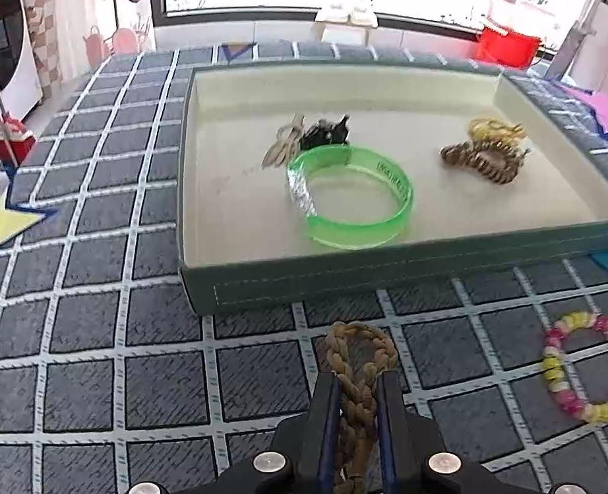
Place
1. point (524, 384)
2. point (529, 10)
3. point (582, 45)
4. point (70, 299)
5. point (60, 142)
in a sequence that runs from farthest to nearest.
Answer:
point (582, 45) → point (529, 10) → point (60, 142) → point (70, 299) → point (524, 384)

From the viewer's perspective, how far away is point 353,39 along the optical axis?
5.633 feet

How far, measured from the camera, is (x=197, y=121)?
293mm

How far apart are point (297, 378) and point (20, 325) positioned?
0.151 meters

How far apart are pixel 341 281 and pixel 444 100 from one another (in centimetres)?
23.8

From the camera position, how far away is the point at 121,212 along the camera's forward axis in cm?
23.1

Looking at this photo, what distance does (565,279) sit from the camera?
0.210 metres

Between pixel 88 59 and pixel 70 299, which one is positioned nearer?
pixel 70 299

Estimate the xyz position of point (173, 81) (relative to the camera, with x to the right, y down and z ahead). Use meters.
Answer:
(-0.126, -0.157, 0.350)

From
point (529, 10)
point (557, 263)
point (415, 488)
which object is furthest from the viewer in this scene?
point (529, 10)

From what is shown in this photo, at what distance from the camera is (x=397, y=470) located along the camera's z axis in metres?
0.068

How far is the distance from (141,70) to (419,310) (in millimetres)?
359

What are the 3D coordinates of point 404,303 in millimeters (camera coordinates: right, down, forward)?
(49, 28, 194)

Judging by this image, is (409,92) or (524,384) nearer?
(524,384)

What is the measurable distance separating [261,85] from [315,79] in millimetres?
44

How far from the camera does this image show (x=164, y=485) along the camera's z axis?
13.1 cm

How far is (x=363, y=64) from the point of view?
1.052 feet

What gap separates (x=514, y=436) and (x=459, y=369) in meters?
0.041

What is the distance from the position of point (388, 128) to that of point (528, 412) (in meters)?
0.225

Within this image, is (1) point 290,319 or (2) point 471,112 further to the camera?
(2) point 471,112

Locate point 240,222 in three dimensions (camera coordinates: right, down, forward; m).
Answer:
(-0.035, -0.014, 0.224)

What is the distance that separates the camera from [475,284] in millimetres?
204

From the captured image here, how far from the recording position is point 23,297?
0.186m
